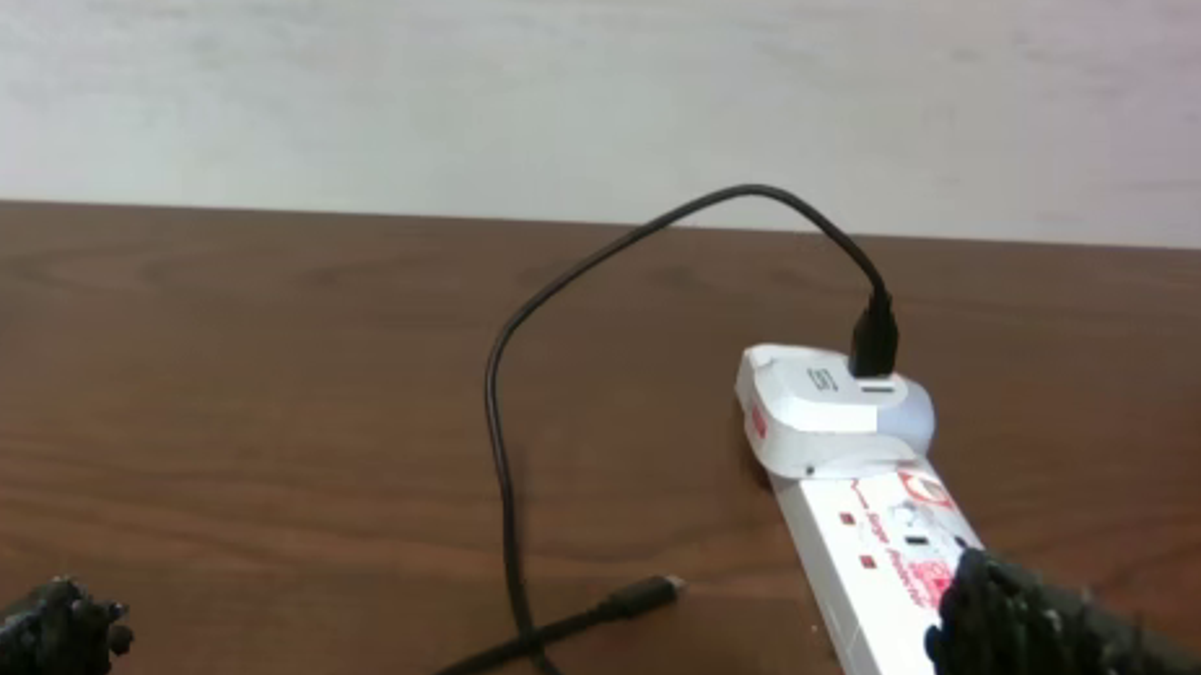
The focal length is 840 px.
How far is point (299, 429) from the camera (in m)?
0.39
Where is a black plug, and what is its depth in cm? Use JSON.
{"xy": [875, 341], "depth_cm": 33.6}
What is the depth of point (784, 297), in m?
0.52
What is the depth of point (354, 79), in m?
0.57
